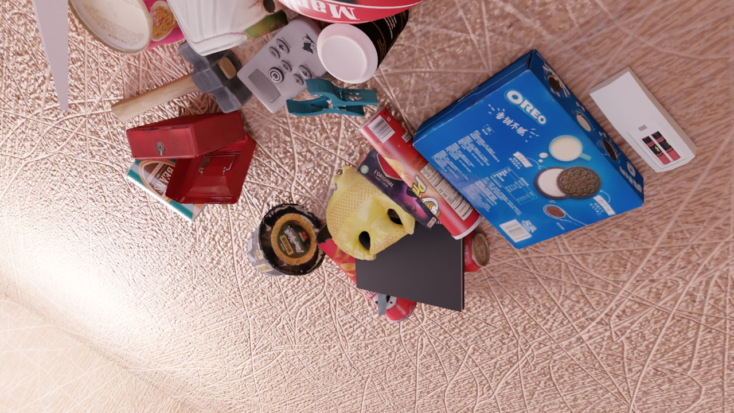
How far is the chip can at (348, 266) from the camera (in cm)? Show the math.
Edges: (318, 235), (410, 314)
Actual size across the line of sight ≈ 23.0 cm
Size in pixels = √((410 − 318)² + (314 − 235)²) = 121 px
Focal length ≈ 530 px
Depth = focal length × actual size ÷ size in pixels = 530 × 23.0 ÷ 121 = 100.7 cm
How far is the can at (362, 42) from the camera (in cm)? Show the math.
Edges: (316, 43), (404, 27)
Actual size across the line of sight ≈ 10.2 cm
Size in pixels = √((404 − 316)² + (43 − 27)²) = 89 px
Depth = focal length × actual size ÷ size in pixels = 530 × 10.2 ÷ 89 = 60.7 cm
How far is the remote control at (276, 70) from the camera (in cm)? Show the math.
Edges: (250, 91), (320, 29)
Actual size across the line of sight ≈ 12.2 cm
Size in pixels = √((320 − 250)² + (91 − 29)²) = 94 px
Depth = focal length × actual size ÷ size in pixels = 530 × 12.2 ÷ 94 = 68.8 cm
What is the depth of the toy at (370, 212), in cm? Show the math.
Edges: (338, 172), (411, 234)
Actual size across the line of sight ≈ 15.6 cm
Size in pixels = √((411 − 338)² + (234 − 172)²) = 96 px
Depth = focal length × actual size ÷ size in pixels = 530 × 15.6 ÷ 96 = 86.1 cm
